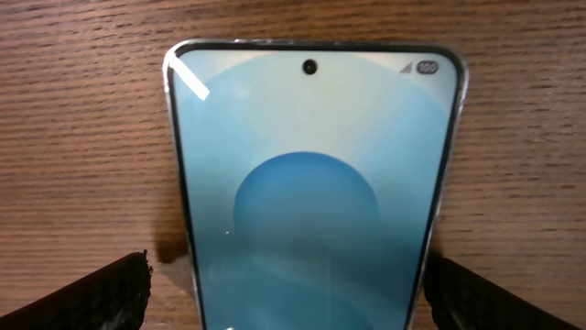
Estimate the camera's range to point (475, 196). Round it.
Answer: Around 4 inches
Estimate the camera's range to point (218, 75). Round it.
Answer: Around 3 inches
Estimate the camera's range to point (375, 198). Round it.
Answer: Around 3 inches
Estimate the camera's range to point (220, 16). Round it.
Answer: Around 3 inches
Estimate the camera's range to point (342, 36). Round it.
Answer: Around 3 inches
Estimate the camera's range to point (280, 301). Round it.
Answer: Around 4 inches
